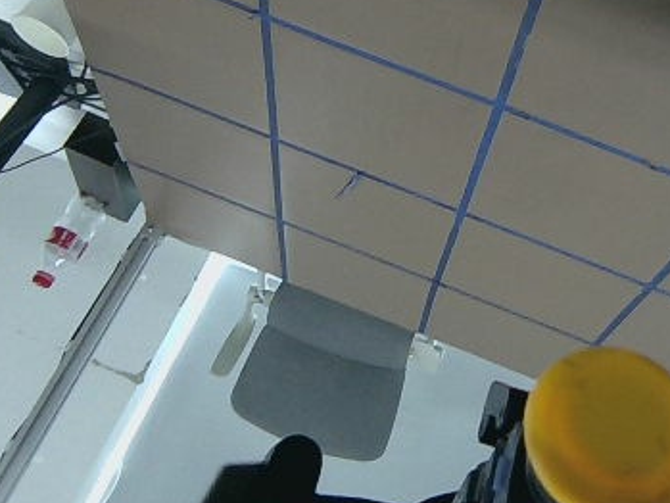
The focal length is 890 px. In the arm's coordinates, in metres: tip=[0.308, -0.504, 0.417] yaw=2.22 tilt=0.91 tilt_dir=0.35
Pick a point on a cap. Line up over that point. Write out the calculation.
Cap: at (619, 440)
Spot straight below the gripper: above the picture
Offset right in the picture: about 0.016 m
Offset up in the picture: about -0.091 m
Picture right, in the arm's axes = (cos(yaw), sin(yaw)) = (cos(2.22), sin(2.22)) = (-0.605, 0.797)
Picture up, in the arm's axes = (-sin(yaw), cos(yaw)) = (-0.797, -0.605)
Move = offset right * picture right + offset up * picture up = 0.016 * (-0.605, 0.797) + (-0.091) * (-0.797, -0.605) = (0.063, 0.068) m
Goal = tip + move = (0.308, -0.504) + (0.063, 0.068) = (0.371, -0.436) m
Length of the move = sqrt(0.063^2 + 0.068^2) = 0.093 m
Lined up already (within 0.02 m)? 0.093 >= 0.02, so no
